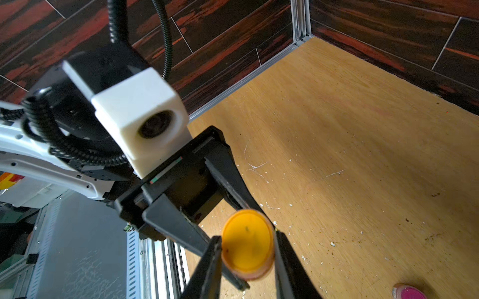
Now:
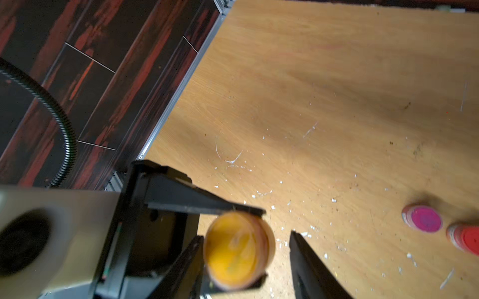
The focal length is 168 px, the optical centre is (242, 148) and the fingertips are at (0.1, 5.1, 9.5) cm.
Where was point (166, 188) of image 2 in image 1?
[223, 159]
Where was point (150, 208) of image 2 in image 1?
[205, 164]
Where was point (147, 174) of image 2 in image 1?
[215, 140]
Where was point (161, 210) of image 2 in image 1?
[208, 171]
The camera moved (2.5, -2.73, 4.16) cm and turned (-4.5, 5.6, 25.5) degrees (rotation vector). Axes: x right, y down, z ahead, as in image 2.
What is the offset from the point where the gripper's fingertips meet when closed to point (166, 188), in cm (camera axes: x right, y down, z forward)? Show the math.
In image 1: (223, 159)
Lens distortion: small
With the camera's turn undone = (223, 159) rotated by (4.5, -5.6, -25.5) degrees = (211, 157)
Shift in x = 211 − 166 = 45 px
Pixels from centre = 211 − 242 = -31 px
Depth = (focal length × move right − pixels from centre × move ahead) ÷ shift = (168 × 2.5 − (-31) × 4.16) ÷ 45 = (420 − (-128.96)) ÷ 45 = 548.96 ÷ 45 = 12.2 cm
Right of the camera = (x − centre x) × depth ÷ focal length = (166 − 242) × 12.2 ÷ 168 = -5.5 cm
Down from the camera = (y − centre y) × depth ÷ focal length = (188 − 148) × 12.2 ÷ 168 = 2.9 cm
Offset = (right, down, depth) − fingertips = (-5.5, 2.9, 12.2) − (0.1, 5.1, 9.5) = (-5.6, -2.2, 2.7) cm
Is that point where the fingertips would close? no
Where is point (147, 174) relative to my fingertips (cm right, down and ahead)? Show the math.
In image 1: (215, 140)
Lens distortion: small
With the camera's turn undone = (215, 140) rotated by (4.5, -5.6, -25.5) degrees = (194, 143)
Shift in x = 194 − 147 = 47 px
Pixels from centre = 194 − 242 = -48 px
Depth = (focal length × move right − pixels from centre × move ahead) ÷ shift = (168 × 2.5 − (-48) × 4.16) ÷ 47 = (420 − (-199.68)) ÷ 47 = 619.68 ÷ 47 = 13.2 cm
Right of the camera = (x − centre x) × depth ÷ focal length = (147 − 242) × 13.2 ÷ 168 = -7.5 cm
Down from the camera = (y − centre y) × depth ÷ focal length = (174 − 148) × 13.2 ÷ 168 = 2.0 cm
Offset = (right, down, depth) − fingertips = (-7.5, 2.0, 13.2) − (0.1, 5.1, 9.5) = (-7.6, -3.1, 3.7) cm
Is that point where the fingertips would close? no
